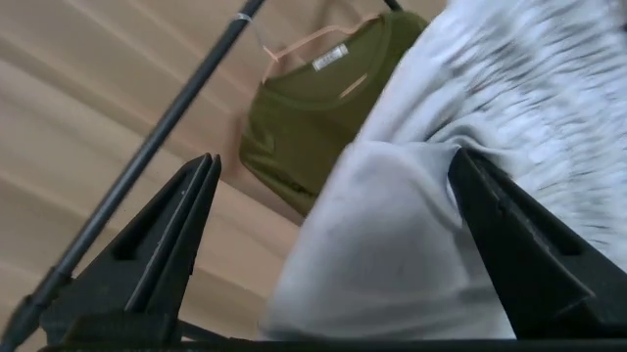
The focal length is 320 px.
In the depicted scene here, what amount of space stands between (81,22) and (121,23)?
0.196 feet

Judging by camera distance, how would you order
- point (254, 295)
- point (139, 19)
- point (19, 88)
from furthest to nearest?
1. point (254, 295)
2. point (139, 19)
3. point (19, 88)

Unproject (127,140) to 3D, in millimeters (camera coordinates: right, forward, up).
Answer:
(-303, 521, 60)

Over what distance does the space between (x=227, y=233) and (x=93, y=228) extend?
1.062 feet

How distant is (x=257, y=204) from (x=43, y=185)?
0.361m

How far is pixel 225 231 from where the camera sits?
27.83 inches

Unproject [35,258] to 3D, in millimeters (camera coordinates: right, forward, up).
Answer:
(-435, 496, -129)

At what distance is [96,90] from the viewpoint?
1.816ft

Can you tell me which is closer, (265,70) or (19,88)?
(19,88)

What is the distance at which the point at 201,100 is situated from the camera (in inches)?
24.94

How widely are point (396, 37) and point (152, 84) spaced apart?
44.8cm

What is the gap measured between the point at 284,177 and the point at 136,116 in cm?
31.2

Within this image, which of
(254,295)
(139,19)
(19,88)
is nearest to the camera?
(19,88)

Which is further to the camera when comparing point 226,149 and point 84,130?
point 226,149

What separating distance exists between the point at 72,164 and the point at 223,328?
0.447 m

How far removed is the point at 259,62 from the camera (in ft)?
2.333

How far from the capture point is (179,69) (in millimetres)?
622

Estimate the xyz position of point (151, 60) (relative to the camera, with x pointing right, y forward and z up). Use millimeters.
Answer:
(-300, 589, 217)

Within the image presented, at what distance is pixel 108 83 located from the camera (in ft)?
1.851

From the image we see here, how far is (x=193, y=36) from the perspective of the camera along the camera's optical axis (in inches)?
25.35

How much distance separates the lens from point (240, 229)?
696 mm

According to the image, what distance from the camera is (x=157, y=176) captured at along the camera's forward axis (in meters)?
0.572

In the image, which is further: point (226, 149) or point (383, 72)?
point (226, 149)
